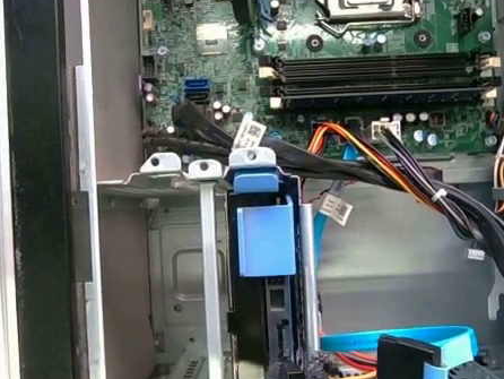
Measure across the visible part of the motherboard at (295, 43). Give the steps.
Actual size ≈ 24.4 cm
Edges: (141, 43), (493, 43)
Apparent size = 493 - 141 = 352 px
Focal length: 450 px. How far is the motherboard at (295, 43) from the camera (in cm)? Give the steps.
Distance = focal length × actual size / apparent size = 450 × 24.4 / 352 = 31.2 cm
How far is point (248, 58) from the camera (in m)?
0.308
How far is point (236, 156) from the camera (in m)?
0.166
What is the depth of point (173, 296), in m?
0.319
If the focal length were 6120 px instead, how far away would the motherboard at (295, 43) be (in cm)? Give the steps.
Distance = focal length × actual size / apparent size = 6120 × 24.4 / 352 = 424.2 cm
